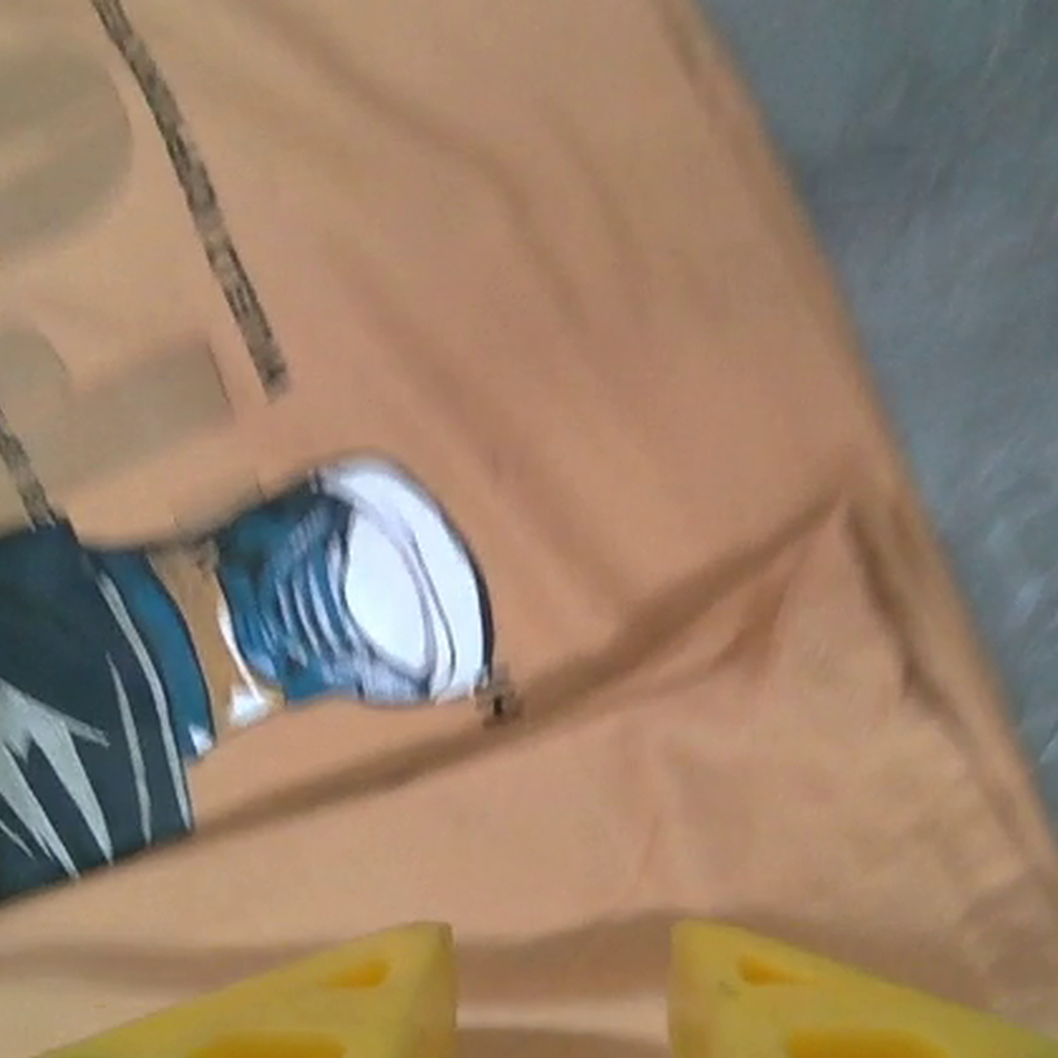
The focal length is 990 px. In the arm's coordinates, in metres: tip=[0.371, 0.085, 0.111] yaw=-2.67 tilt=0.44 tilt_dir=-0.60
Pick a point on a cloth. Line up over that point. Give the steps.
Cloth: at (401, 346)
Going straight down, the gripper lands at: (672, 746)
Offset right in the image ≈ -0.052 m
Offset up in the image ≈ 0.076 m
Image right, in the arm's axes = (cos(yaw), sin(yaw)) = (cos(-2.67), sin(-2.67)) = (-0.891, -0.454)
Image up, in the arm's axes = (-sin(yaw), cos(yaw)) = (0.454, -0.891)
Move = offset right · image right + offset up · image up = -0.052 · (-0.891, -0.454) + 0.076 · (0.454, -0.891) = (0.081, -0.044) m
Goal = tip + move = (0.371, 0.085) + (0.081, -0.044) = (0.452, 0.041) m
Length of the move = √(0.081² + (-0.044)²) = 0.092 m
Lined up before the move (within 0.02 m)? 0.092 ≥ 0.02, so no
